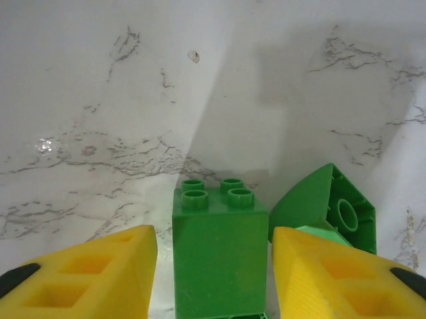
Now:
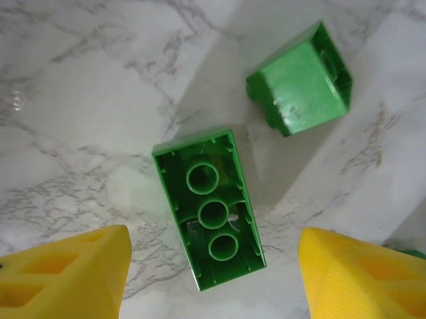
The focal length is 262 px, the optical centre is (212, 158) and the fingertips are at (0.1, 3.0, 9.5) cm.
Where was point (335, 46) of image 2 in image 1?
[350, 184]
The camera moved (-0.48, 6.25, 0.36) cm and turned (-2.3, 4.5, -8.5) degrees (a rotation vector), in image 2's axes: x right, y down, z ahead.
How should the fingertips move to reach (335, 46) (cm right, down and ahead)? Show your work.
In image 1: (350, 184)
Lens distortion: small
With the camera's turn undone = (350, 184) rotated by (2.3, -4.5, 8.5) degrees = (320, 190)
Shift in y = 190 - 46 = 144 px
Pixels from centre = 190 - 158 = 32 px
Depth = (focal length × move down - pixels from centre × move ahead) / shift = (262 × 6.25 - 32 × 0.36) / 144 = (1637.5 - 11.52) / 144 = 1625.98 / 144 = 11.3 cm
Right of the camera = (x - centre x) × depth / focal length = (335 - 212) × 11.3 / 262 = 5.3 cm
Down from the camera = (y - centre y) × depth / focal length = (46 - 158) × 11.3 / 262 = -4.8 cm
From the fingertips = (right, down, depth) - fingertips = (5.3, -4.8, 11.3) - (0.1, 3.0, 9.5) = (5.2, -7.8, 1.8) cm
If I closed now, would that point be between the fingertips? no
